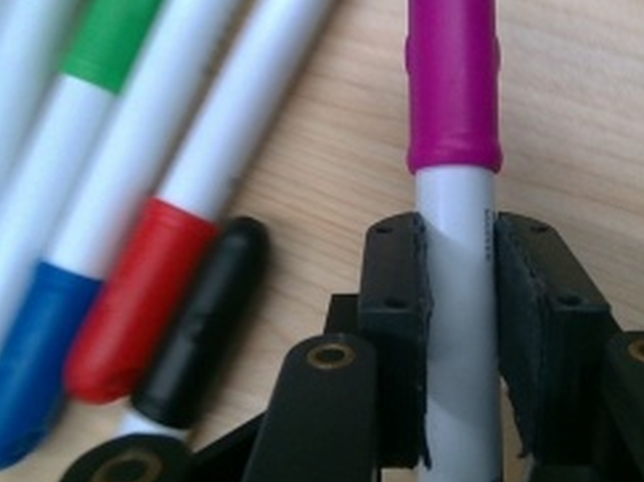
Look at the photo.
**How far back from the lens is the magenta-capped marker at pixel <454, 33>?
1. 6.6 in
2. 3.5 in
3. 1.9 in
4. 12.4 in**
2.

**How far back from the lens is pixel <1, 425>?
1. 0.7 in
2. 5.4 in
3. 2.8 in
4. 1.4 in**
2.

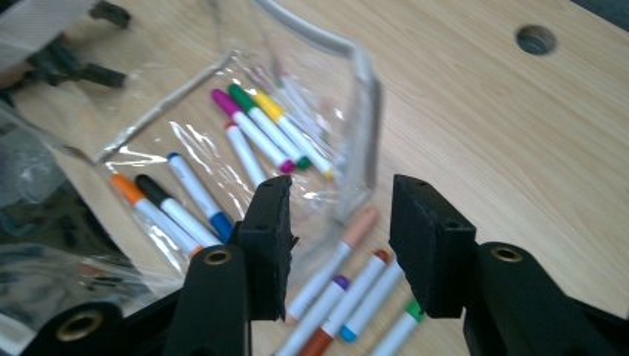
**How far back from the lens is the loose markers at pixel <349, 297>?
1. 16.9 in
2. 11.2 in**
2.

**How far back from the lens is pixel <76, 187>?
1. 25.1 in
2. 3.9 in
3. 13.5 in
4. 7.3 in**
3.

